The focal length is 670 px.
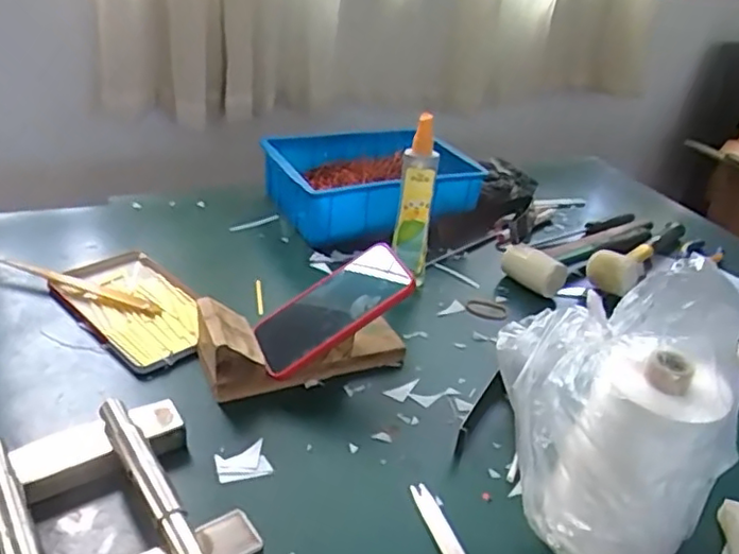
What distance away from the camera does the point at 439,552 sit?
0.512 meters

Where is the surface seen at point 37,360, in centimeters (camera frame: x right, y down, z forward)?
(-32.0, 8.0, 64.5)

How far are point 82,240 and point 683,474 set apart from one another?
76.7 cm

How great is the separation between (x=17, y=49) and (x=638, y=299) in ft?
3.386

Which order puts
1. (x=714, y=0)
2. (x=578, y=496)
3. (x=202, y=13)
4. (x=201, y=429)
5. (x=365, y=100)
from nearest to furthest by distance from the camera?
(x=578, y=496)
(x=201, y=429)
(x=202, y=13)
(x=365, y=100)
(x=714, y=0)

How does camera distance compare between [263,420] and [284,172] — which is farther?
[284,172]

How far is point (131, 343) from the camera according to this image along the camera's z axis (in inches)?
26.62

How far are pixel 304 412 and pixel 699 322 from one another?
351 millimetres

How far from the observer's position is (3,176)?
43.43 inches

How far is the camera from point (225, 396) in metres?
0.626

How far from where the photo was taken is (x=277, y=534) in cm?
51.4

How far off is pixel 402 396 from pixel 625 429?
0.816ft

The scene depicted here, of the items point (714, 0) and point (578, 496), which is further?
point (714, 0)

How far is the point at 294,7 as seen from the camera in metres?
1.146

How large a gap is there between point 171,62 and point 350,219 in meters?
0.489

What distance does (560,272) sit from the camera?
0.831 m

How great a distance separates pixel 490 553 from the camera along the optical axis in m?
0.532

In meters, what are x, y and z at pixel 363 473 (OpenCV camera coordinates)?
(-0.005, 0.171, 0.582)

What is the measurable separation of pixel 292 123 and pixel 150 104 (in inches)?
10.11

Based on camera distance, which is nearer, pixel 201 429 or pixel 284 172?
pixel 201 429

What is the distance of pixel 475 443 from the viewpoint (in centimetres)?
62.9

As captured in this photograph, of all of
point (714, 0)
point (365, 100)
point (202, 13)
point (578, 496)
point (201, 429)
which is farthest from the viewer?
point (714, 0)

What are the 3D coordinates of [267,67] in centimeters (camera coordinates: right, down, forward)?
(-18.3, -37.5, 119.7)
